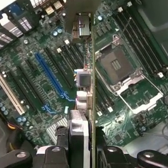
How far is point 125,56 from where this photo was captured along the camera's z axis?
402mm

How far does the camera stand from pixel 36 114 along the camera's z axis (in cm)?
39.2

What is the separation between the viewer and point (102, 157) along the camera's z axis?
0.353 ft

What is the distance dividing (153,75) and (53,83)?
0.188 metres

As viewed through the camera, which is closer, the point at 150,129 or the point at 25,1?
the point at 25,1

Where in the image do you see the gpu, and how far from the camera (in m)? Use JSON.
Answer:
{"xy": [90, 91], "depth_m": 0.140}

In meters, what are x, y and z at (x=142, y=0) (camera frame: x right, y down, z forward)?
(0.105, -0.150, 0.371)

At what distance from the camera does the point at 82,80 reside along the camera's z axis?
14.2 centimetres

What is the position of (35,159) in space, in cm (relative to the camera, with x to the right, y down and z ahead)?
(-2.5, 3.8, 10.5)

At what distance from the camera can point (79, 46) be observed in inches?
15.33

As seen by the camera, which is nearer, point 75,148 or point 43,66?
point 75,148

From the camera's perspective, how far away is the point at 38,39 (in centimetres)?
38.2

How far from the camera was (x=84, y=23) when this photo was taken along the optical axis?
134 mm

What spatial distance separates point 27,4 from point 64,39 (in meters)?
0.104

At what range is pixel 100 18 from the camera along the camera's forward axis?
0.385m

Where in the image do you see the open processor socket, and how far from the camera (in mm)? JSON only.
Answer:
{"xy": [118, 61], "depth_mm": 401}

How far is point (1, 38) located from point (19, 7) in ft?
0.234

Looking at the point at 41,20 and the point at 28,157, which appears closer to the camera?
the point at 28,157

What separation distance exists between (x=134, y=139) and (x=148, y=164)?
0.333m
